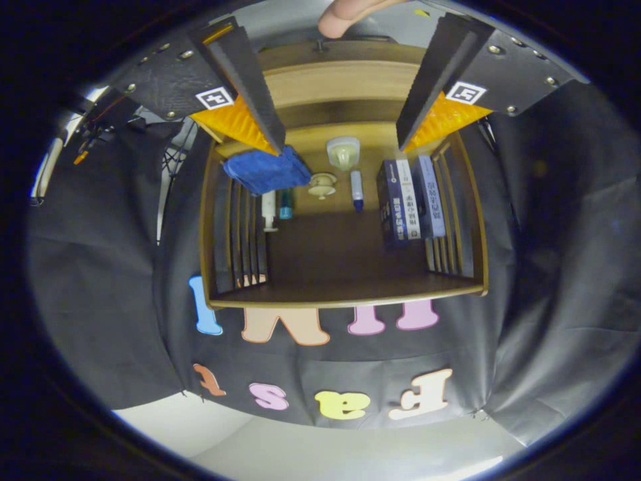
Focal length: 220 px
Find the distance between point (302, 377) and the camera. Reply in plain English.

The depth is 80.0 cm.

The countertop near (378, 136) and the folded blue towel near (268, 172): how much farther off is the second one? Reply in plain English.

Around 7.9 cm, I think.

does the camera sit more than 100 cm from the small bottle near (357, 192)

No.

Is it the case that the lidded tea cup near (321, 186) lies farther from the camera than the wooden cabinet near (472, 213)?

Yes.

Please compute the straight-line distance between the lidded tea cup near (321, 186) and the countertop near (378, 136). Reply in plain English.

Around 26.1 cm, point to point.

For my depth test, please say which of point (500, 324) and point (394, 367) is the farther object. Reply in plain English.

Point (394, 367), it's more distant.

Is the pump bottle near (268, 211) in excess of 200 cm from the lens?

No.

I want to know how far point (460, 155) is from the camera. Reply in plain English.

Around 37.6 cm.

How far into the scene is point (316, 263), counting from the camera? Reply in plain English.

77.7 cm from the camera.

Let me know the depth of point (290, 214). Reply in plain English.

Somewhere near 71.2 cm.

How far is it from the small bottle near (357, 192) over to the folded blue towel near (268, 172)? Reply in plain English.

28.6 cm

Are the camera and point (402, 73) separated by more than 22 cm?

Yes.

